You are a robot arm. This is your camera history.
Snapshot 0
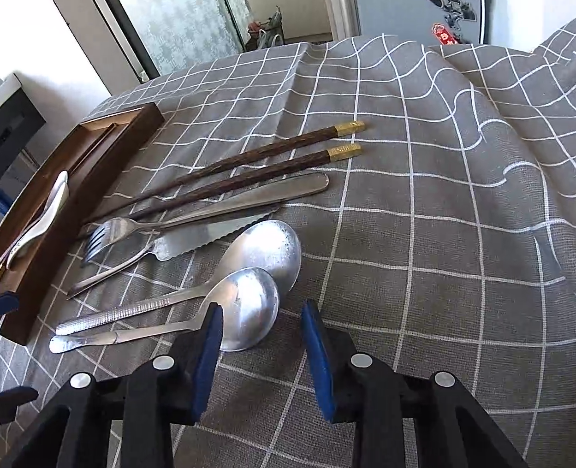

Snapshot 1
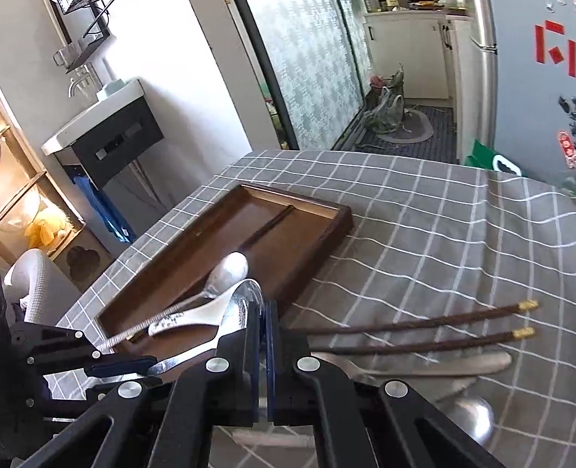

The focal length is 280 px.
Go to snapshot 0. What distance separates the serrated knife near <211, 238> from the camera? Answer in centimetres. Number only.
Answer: 16.3
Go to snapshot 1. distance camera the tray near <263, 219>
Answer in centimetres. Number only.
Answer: 34.7
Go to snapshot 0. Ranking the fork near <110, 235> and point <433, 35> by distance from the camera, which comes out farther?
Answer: point <433, 35>
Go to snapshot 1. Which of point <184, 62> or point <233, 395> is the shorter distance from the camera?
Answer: point <233, 395>
